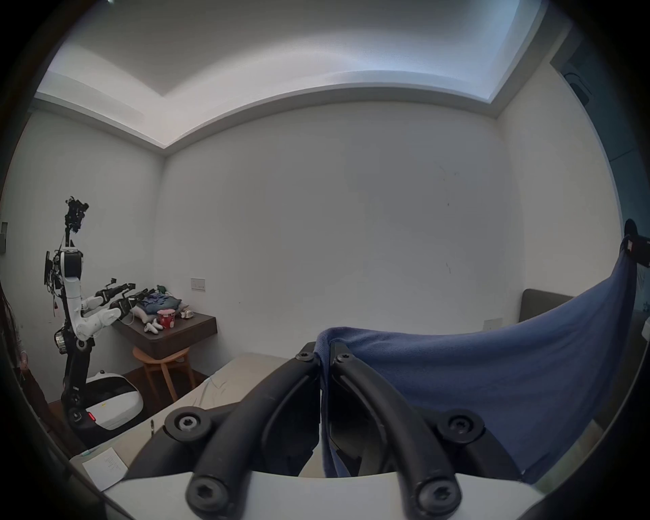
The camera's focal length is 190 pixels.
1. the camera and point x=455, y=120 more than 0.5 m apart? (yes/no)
Yes.
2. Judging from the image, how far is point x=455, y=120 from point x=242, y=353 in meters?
2.34 m.
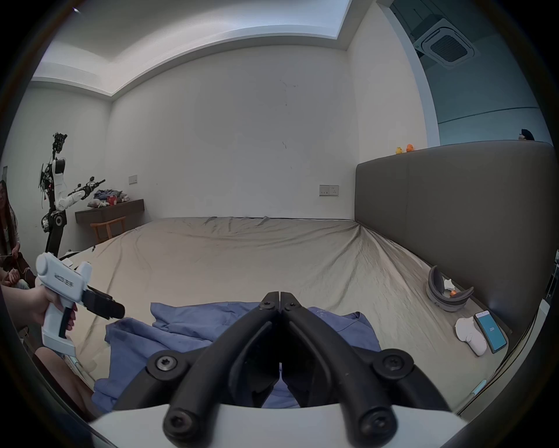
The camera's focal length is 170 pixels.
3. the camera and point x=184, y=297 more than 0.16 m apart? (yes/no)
Yes.
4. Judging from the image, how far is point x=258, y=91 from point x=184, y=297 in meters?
1.63 m.
